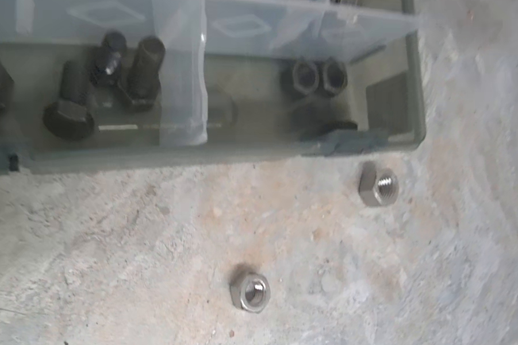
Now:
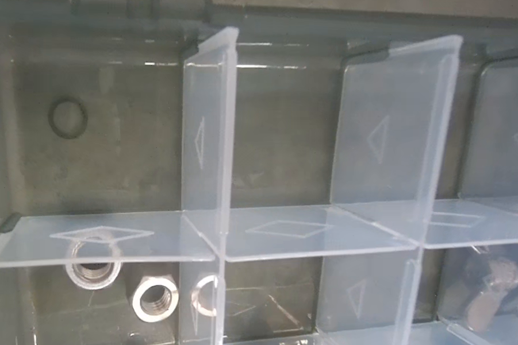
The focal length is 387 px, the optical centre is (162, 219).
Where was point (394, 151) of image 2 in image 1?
out of view
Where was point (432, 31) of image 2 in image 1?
out of view
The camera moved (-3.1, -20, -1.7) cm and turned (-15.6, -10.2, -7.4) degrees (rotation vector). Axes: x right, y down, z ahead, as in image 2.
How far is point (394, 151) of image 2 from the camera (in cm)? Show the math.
Same point in image 1: out of view, so can't triangulate
Depth ≈ 14.3 cm
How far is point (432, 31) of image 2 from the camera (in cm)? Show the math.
Same point in image 1: out of view, so can't triangulate
Depth ≈ 12.7 cm
